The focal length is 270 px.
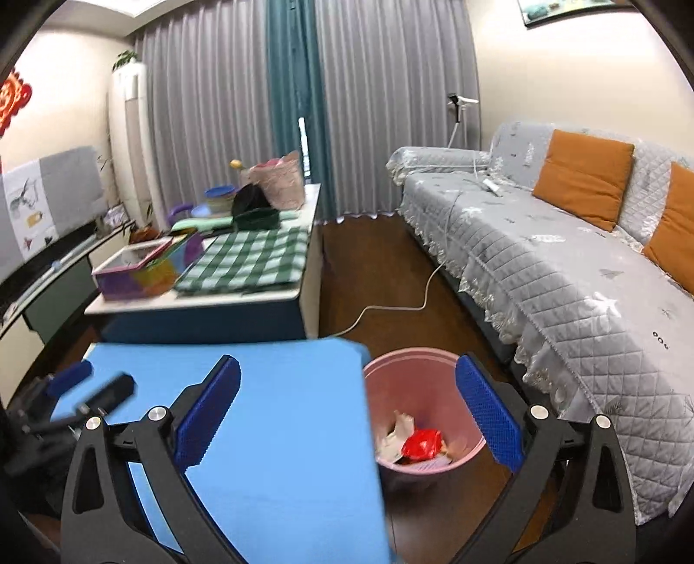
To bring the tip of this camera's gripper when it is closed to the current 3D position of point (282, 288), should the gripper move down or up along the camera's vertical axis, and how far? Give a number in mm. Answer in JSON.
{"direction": "up", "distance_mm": 31}

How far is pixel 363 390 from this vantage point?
0.38 metres

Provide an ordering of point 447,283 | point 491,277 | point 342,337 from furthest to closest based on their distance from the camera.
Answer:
point 447,283 > point 342,337 > point 491,277

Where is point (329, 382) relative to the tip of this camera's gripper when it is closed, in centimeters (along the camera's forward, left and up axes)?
(26.8, 2.7, -11.5)

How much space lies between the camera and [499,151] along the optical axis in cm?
142.2

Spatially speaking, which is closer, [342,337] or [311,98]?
[342,337]

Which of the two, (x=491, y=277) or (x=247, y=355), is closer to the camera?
(x=247, y=355)

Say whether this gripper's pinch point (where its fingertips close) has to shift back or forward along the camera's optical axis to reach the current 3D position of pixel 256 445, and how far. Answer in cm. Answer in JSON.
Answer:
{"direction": "forward", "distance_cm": 16.9}

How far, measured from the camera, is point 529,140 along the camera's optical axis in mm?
1114

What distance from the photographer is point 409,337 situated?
0.90 m

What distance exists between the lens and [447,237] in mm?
1007

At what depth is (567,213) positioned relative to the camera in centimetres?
79.4

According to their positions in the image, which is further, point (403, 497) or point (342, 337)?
point (342, 337)

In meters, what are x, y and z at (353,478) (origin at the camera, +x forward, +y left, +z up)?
(0.258, -0.008, -0.232)

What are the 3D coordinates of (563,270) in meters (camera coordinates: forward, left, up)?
(0.427, -0.461, 0.031)

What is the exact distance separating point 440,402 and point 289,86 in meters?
2.23

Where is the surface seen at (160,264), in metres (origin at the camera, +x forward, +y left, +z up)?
(0.452, 0.384, 0.042)

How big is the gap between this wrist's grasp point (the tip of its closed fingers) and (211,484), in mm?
303

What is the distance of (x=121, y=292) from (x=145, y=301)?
0.291ft

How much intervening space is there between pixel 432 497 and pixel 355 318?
71.1 centimetres

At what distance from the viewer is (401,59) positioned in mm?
1563

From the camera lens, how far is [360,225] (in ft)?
6.66

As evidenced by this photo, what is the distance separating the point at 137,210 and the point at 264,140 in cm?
116.6

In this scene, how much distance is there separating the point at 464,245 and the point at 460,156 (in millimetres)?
1055

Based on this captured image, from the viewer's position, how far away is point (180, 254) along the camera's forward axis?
1.726 feet

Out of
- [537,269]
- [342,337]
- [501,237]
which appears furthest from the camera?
[342,337]

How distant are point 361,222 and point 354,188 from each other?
0.32 meters
